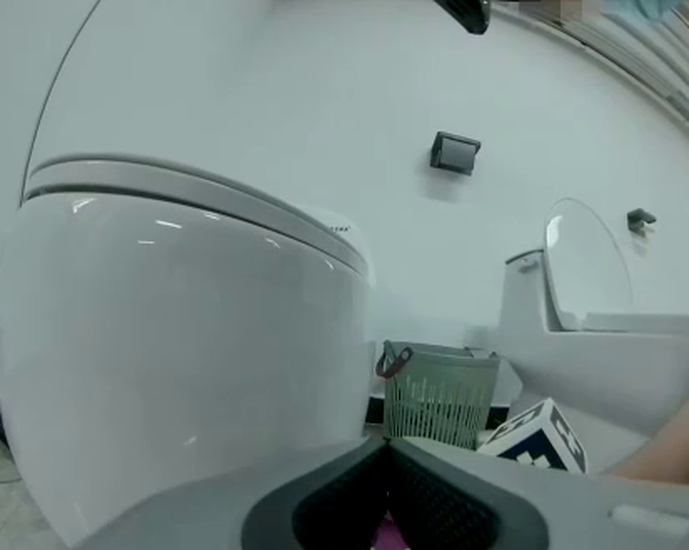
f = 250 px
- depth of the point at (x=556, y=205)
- 57.5cm
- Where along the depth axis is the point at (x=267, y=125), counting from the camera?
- 105.5cm
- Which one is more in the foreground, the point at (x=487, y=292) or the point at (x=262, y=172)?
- the point at (x=487, y=292)
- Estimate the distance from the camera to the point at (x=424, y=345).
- 82.5cm
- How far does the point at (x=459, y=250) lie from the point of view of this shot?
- 89.4cm
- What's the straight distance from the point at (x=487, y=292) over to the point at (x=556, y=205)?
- 40.1cm
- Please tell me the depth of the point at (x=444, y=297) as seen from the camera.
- 86.9cm
